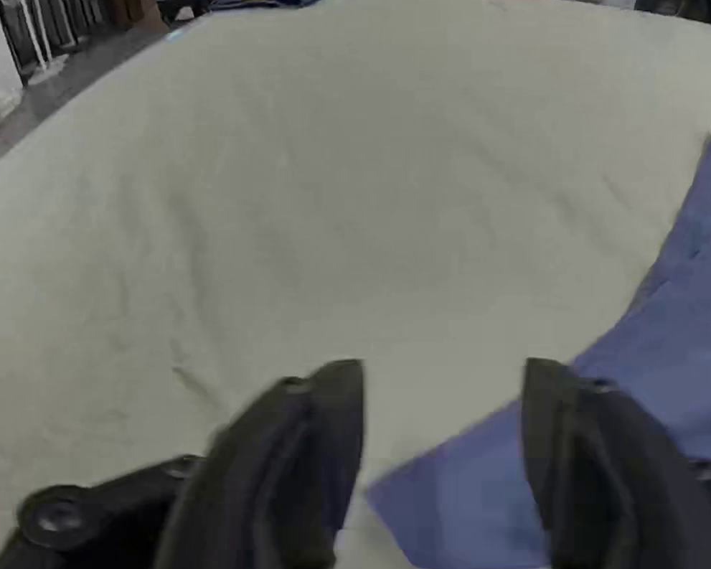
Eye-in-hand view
**Does the surface at (112,66) sit beyond the 5000 millimeters mark from the camera?**
No

**Does the surface at (522,345) sit beyond the 170 millimeters mark from the camera?**
Yes

**Does the surface at (389,406) sit beyond the 500 millimeters mark from the camera?**
No

**Does the surface at (100,166) sit beyond the 160 millimeters mark from the camera?**
Yes

